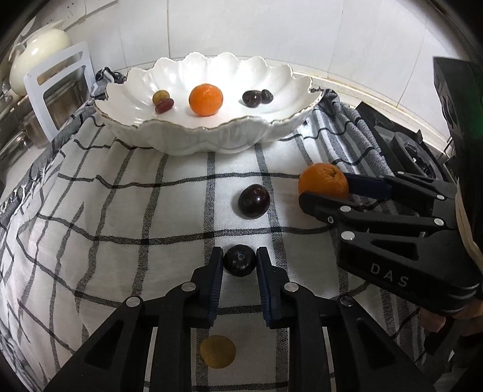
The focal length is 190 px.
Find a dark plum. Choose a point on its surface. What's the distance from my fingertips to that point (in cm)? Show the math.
Where the fingertips would meet: pixel (239, 253), depth ~ 13.1 cm
Dark plum: pixel (238, 259), depth ~ 11.5 cm
Forward = object depth - fingertip depth = 11.5 - 13.1 = -1.6 cm
Right of the fingertips ~ 0.0 cm
Down from the fingertips ~ 0.0 cm
Straight-line distance = sqrt(forward**2 + right**2 + down**2) = sqrt((-1.6)**2 + 0.0**2 + 0.0**2) = 1.6 cm
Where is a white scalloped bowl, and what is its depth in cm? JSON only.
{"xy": [178, 131], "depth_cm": 11.8}
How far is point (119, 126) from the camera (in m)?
0.119
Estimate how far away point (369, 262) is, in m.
0.063
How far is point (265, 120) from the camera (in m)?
0.124
